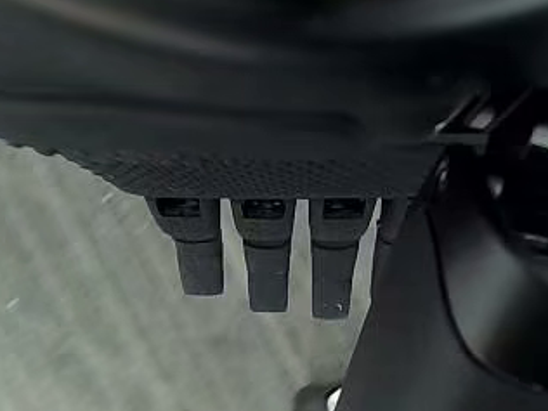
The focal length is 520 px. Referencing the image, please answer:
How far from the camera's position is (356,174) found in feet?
0.257

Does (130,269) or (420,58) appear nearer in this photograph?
(420,58)

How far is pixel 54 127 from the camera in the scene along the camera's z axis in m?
0.064

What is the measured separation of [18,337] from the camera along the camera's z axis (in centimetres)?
58.7

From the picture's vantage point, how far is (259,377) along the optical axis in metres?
0.574

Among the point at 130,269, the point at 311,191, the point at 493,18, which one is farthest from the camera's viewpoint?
the point at 130,269

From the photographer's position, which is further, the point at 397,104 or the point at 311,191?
the point at 311,191

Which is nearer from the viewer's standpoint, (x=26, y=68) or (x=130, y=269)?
(x=26, y=68)

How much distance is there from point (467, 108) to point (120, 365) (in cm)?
58.7

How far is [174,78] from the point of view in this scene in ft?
0.183

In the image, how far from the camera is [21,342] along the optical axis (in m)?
0.585

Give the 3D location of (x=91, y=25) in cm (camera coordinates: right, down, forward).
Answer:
(-1.6, -1.6, 5.2)

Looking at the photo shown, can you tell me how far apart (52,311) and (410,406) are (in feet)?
1.977

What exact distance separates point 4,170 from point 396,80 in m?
0.664

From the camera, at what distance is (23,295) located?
0.600 metres

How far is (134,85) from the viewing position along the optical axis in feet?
0.186

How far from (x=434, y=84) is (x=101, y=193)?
612 millimetres

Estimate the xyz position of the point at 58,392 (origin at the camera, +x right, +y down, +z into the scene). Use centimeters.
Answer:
(-23.8, 20.7, 57.0)

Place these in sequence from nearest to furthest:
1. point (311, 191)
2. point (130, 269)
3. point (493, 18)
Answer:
point (493, 18)
point (311, 191)
point (130, 269)

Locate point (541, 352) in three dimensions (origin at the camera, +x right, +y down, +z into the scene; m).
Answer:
(0.029, 0.016, 0.053)

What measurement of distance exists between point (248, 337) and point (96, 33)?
558 millimetres

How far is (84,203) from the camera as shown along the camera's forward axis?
62.7 cm

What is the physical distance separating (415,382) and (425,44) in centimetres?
3.8
